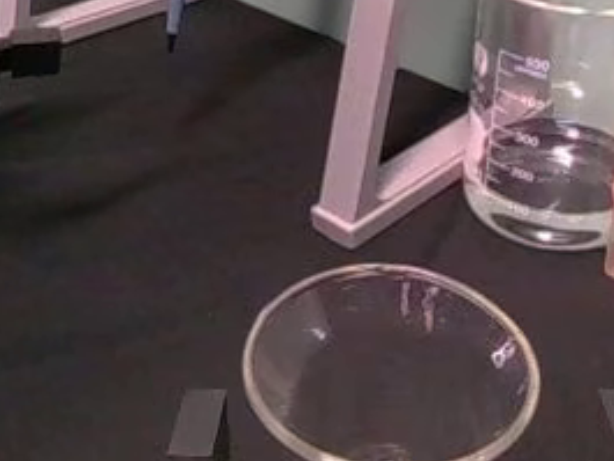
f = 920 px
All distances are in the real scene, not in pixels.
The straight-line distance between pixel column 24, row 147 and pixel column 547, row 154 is 268 millimetres.
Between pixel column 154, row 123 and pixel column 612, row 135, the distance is 247 millimetres.
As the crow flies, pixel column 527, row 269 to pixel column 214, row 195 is 151 millimetres.
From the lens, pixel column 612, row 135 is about 373 millimetres away.
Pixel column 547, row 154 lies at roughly 380 millimetres from the camera.
